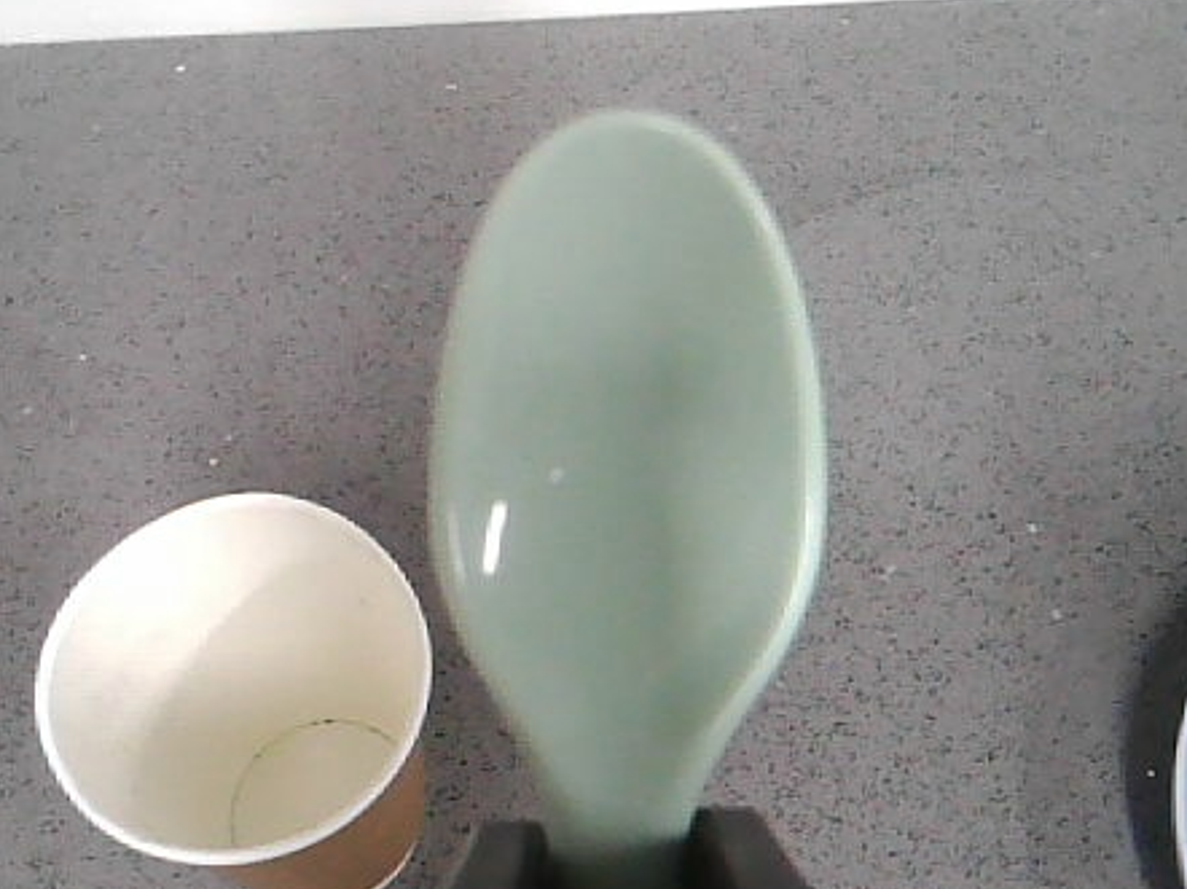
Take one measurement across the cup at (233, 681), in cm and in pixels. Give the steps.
Real span: about 8.9 cm
Opposite edges: (54, 621), (421, 744)
Span in the image = sqrt((421 - 54)^2 + (744 - 621)^2) = 387 px
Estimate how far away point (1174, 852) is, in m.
0.415
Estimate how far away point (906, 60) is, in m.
0.567
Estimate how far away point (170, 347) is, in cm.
49.3
